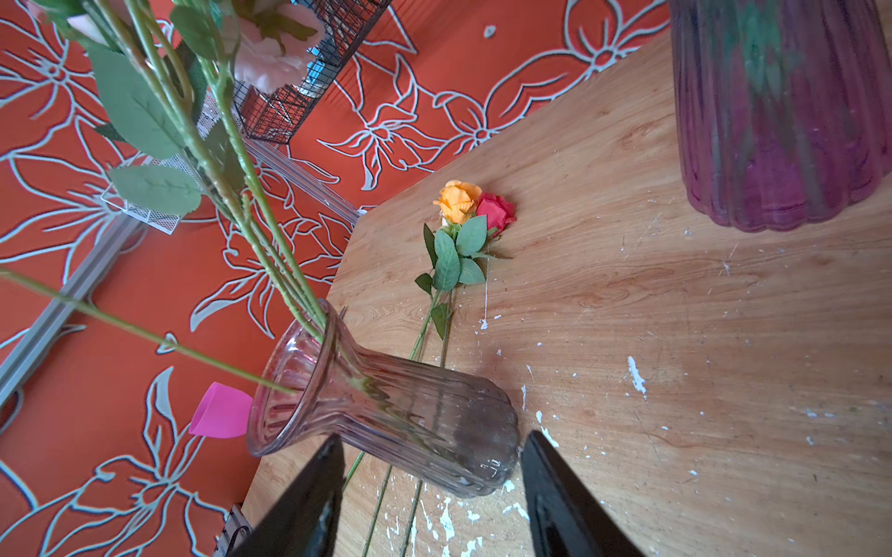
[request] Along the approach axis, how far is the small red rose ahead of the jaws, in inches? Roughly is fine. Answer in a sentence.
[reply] It's 14 in.
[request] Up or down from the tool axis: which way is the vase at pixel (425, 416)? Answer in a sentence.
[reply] It's down.
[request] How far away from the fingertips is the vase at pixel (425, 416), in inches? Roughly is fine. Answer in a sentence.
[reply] It measures 6 in.
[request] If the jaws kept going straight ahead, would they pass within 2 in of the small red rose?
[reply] no
